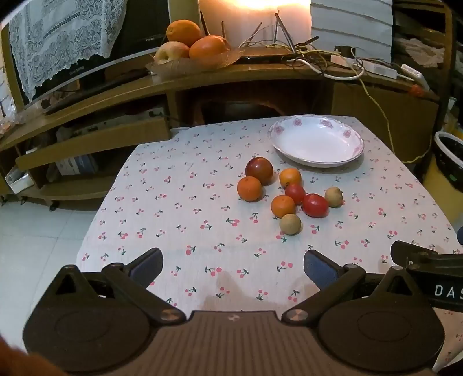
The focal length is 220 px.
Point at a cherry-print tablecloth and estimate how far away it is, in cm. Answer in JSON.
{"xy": [179, 220], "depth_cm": 29.3}
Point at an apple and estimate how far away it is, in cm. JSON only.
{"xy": [170, 51], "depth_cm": 37.2}
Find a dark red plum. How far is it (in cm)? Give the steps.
Location: (259, 171)
Endpoints: (248, 162), (272, 176)
Apparent size = √((272 − 248)² + (176 − 162)²) = 28 px
Real size ≈ 4.1 cm
Depth = focal length × real size / apparent size = 220 × 4.1 / 28 = 32.2 cm
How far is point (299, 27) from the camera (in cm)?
60.0
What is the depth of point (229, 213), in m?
0.29
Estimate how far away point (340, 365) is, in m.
0.04
